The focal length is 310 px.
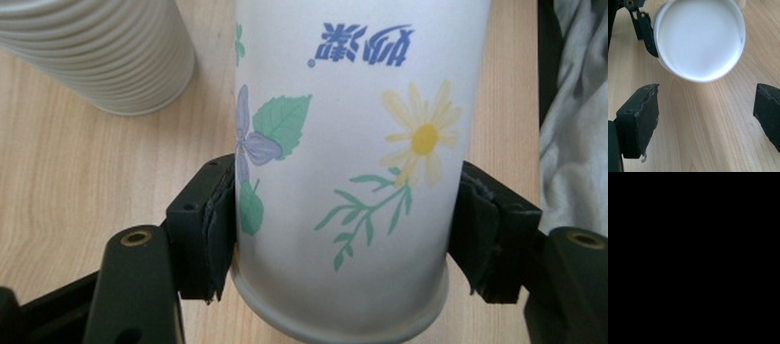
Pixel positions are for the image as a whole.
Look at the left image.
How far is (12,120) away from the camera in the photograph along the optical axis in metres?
0.174

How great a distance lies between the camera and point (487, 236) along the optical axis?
7.3 centimetres

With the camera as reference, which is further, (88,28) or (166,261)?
(88,28)

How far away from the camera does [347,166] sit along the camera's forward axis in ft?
0.204

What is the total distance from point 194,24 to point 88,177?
0.111 meters

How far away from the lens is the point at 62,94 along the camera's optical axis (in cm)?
18.0

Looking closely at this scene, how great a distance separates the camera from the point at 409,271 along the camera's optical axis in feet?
0.238

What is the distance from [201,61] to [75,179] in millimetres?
99

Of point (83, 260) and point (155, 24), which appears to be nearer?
point (155, 24)

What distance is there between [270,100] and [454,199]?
0.053 meters

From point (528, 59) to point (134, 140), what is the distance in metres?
0.268

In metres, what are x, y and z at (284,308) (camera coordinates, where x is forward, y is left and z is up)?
(0.076, 0.005, -0.034)

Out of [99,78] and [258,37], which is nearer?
[258,37]

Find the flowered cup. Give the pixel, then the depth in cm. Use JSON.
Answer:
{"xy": [344, 179], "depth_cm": 6.3}

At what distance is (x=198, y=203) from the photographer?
2.81 inches

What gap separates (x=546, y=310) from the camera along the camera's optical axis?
0.207 feet

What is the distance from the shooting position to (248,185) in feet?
0.240

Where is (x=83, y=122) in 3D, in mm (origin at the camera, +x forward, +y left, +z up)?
(179, 127, 29)
